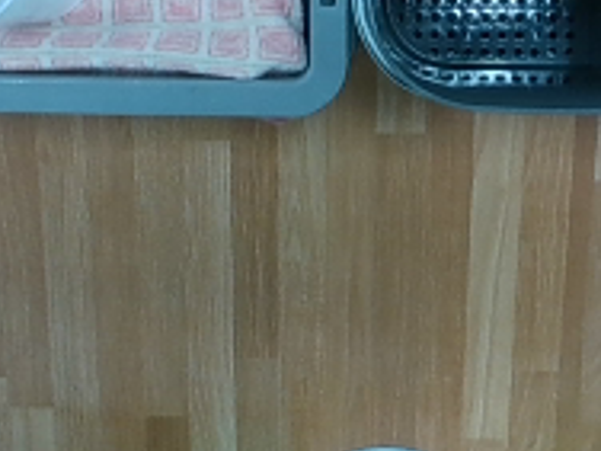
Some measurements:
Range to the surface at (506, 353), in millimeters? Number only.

565

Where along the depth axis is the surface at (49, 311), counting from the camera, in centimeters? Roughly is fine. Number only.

58

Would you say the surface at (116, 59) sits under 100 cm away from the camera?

Yes.

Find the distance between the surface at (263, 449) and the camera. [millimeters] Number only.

597

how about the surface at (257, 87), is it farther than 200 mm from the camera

Yes.

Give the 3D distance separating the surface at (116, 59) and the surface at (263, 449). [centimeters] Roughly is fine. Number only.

28

